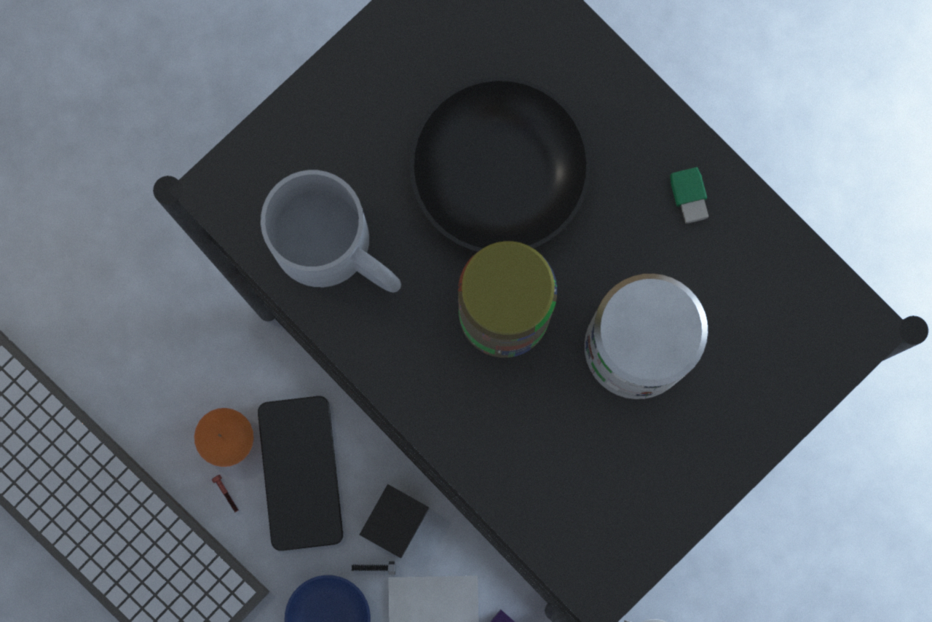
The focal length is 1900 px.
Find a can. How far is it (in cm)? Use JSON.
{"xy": [645, 336], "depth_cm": 123.5}
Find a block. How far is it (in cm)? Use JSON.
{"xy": [394, 521], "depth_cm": 197.7}
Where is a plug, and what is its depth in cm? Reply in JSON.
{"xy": [689, 194], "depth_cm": 134.7}
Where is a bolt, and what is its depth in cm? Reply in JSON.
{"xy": [224, 491], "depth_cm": 201.0}
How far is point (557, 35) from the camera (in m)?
1.37
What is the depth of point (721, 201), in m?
1.36
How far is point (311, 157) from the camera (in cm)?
136.2
